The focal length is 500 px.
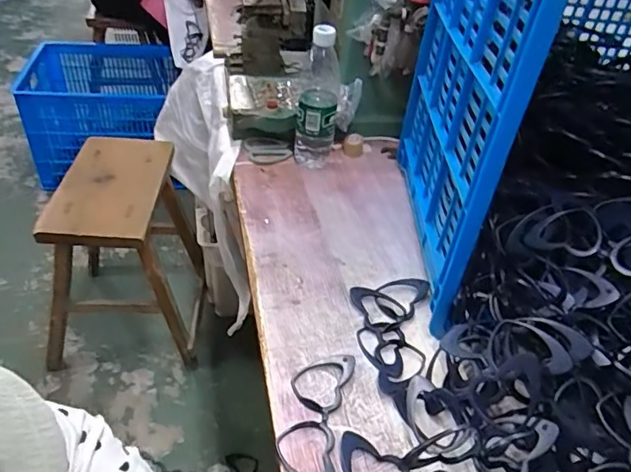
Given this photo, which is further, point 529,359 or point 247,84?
point 247,84

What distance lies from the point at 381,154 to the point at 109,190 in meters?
0.644

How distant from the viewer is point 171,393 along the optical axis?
1331 millimetres

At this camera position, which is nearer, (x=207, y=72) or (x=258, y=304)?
(x=258, y=304)

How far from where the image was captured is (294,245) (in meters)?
0.711

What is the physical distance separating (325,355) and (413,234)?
269mm

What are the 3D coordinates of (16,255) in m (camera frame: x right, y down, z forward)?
(-0.942, 0.061, 1.580)

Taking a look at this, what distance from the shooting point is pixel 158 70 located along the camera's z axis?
216.4 cm

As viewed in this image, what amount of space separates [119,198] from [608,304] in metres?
0.991

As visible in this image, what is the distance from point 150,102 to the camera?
1704 mm

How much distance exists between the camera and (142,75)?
7.372ft

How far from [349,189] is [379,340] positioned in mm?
314

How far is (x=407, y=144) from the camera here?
2.770 ft

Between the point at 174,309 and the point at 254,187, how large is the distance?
22.62 inches

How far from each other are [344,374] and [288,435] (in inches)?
3.65

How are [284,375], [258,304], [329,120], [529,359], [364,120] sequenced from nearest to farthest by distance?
1. [529,359]
2. [284,375]
3. [258,304]
4. [329,120]
5. [364,120]

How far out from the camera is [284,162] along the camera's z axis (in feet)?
2.906

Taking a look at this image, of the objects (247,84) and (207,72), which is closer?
(247,84)

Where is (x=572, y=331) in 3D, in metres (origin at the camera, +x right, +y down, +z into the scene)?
(0.243, 0.090, 0.475)

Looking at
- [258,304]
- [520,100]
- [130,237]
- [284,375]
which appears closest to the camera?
[520,100]

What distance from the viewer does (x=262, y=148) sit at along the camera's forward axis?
0.903 m

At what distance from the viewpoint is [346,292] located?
0.650 meters

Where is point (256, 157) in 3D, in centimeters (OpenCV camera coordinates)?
(-10.3, -13.7, 87.9)
